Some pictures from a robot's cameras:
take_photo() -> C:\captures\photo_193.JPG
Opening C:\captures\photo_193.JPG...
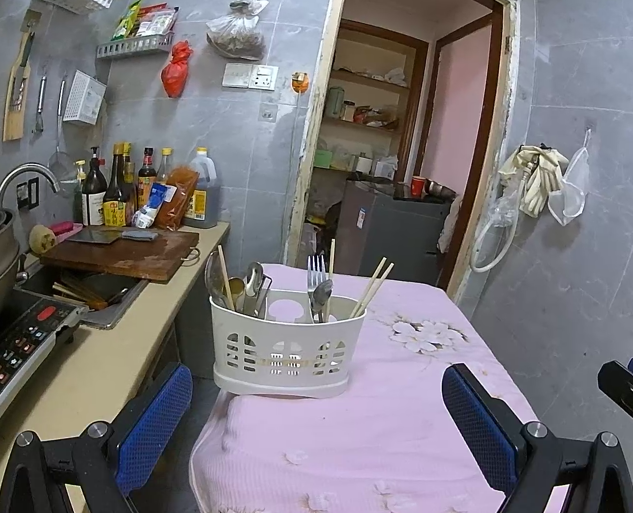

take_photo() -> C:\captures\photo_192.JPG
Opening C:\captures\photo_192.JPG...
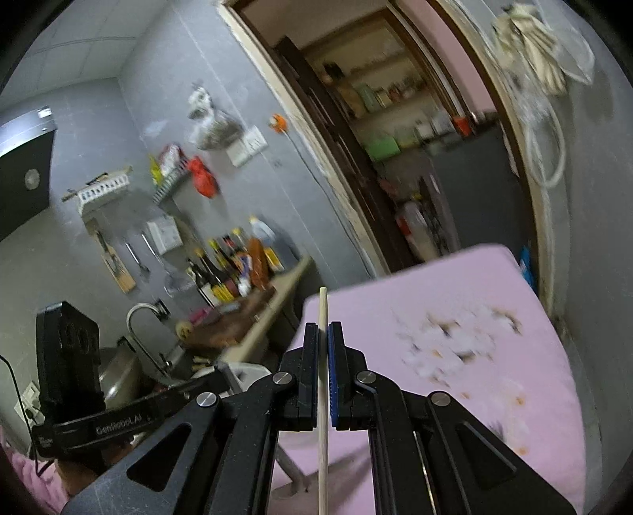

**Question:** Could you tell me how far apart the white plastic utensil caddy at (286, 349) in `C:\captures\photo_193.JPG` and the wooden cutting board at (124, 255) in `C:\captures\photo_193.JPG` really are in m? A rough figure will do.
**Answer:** 0.48 meters.

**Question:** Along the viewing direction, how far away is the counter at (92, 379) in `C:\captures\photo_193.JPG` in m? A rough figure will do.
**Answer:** 0.29 meters.

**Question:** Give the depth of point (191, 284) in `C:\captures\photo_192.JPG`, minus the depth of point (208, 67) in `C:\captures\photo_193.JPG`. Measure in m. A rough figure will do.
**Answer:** 0.21 meters.

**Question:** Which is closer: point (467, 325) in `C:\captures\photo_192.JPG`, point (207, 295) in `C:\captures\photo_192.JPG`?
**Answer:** Point (467, 325) in `C:\captures\photo_192.JPG`.

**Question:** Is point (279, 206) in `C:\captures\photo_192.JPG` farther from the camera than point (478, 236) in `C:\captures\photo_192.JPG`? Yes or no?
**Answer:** No.

